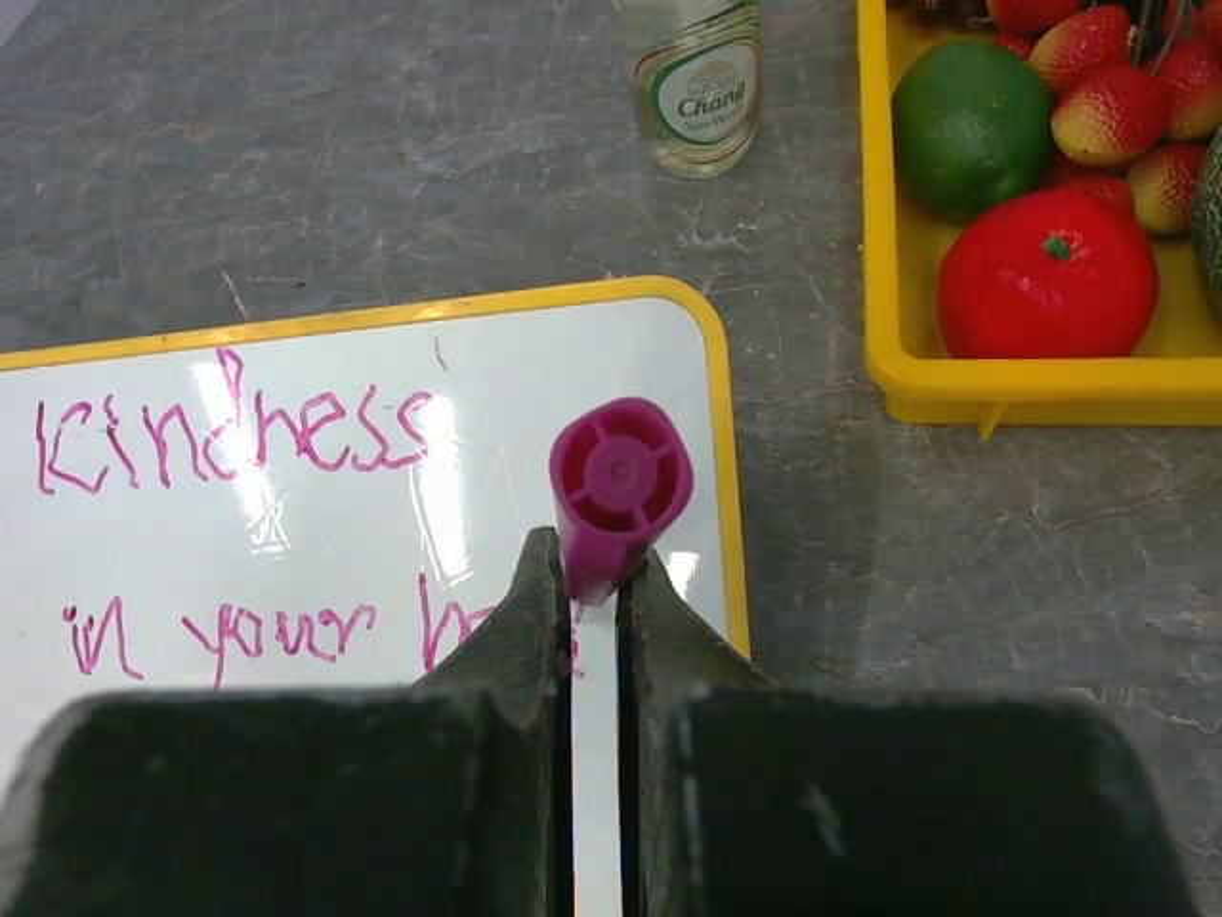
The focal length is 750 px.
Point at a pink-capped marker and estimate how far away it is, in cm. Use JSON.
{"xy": [621, 467], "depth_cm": 7.0}
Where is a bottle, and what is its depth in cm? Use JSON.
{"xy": [694, 48], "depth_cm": 32.5}
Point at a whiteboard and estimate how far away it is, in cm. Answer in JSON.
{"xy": [277, 505], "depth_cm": 24.0}
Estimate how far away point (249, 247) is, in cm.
45.3
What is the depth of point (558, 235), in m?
0.406
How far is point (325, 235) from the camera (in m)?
0.443
